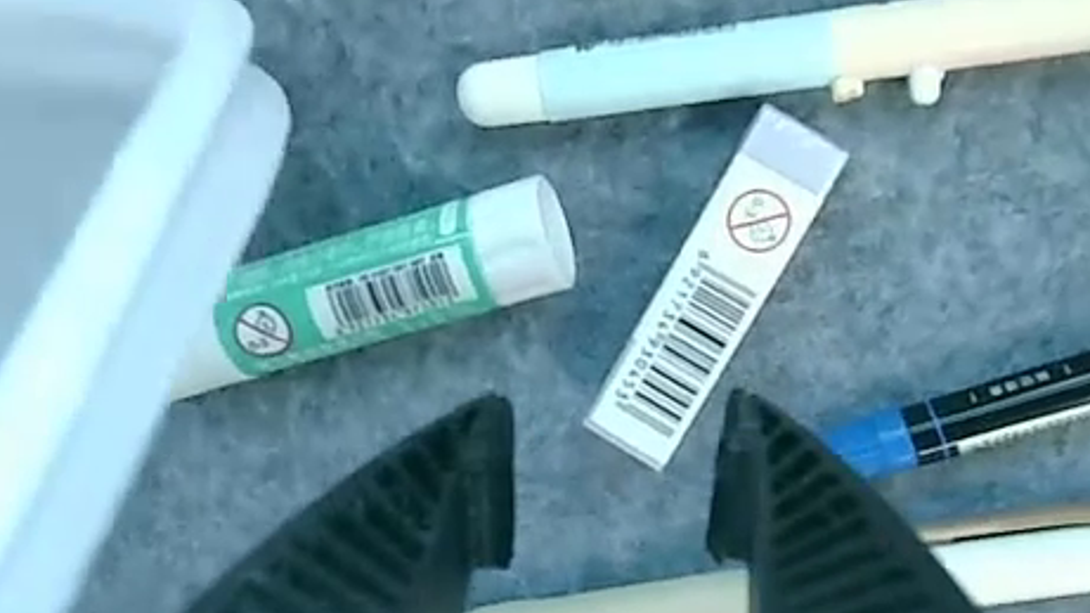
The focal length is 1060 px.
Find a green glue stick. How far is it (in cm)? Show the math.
Pixel: (391, 285)
Edges: (347, 233), (379, 342)
Size in the image = √((379 − 347)² + (342 − 233)²) = 114 px
Actual size ≈ 1.9 cm
Distance = focal length × actual size ÷ size in the image = 1060 × 1.9 ÷ 114 = 17.7 cm
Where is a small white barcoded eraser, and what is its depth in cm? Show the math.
Pixel: (715, 285)
Edges: (623, 450), (807, 127)
Size in the image = √((807 − 623)² + (450 − 127)²) = 372 px
Actual size ≈ 6.0 cm
Distance = focal length × actual size ÷ size in the image = 1060 × 6.0 ÷ 372 = 17.1 cm
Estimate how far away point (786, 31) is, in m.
0.172
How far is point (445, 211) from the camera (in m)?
0.177
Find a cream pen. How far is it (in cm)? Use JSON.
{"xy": [1053, 564], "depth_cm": 17.2}
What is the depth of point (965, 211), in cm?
17.9
